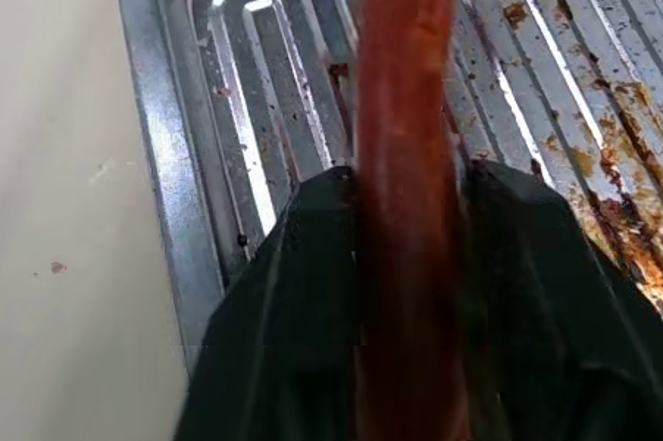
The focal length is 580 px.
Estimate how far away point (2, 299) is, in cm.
10.1
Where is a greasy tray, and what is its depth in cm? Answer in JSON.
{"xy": [158, 150], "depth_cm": 10.1}
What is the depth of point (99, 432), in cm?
9.3
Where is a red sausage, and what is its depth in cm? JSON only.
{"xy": [403, 222], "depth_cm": 8.6}
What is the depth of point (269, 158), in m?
0.105
